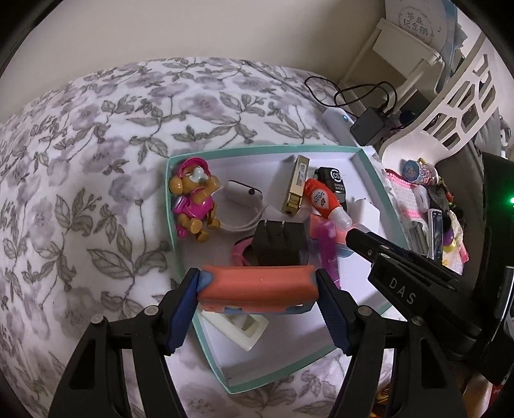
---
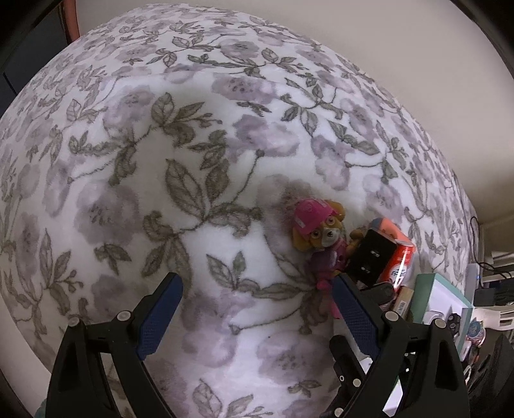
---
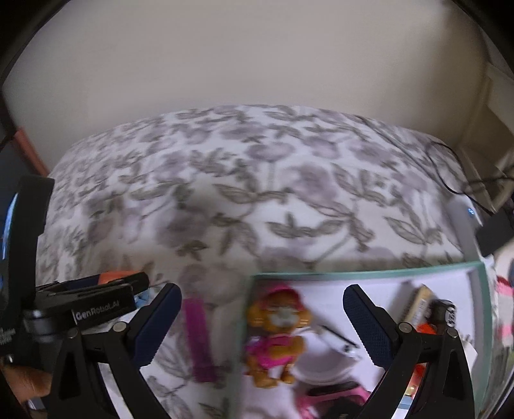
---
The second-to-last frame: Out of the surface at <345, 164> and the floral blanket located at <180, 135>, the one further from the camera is the surface at <345, 164>.
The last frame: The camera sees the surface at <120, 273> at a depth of 17 centimeters.
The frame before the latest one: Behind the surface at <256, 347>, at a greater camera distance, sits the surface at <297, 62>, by 9 centimeters.
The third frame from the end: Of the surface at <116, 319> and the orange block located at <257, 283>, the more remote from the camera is the surface at <116, 319>.
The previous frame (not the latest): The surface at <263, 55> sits 21 centimeters from the camera.
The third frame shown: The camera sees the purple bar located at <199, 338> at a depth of 14 centimeters.
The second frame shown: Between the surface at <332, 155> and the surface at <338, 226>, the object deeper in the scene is the surface at <332, 155>.
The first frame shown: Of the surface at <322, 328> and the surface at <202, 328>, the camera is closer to the surface at <202, 328>.
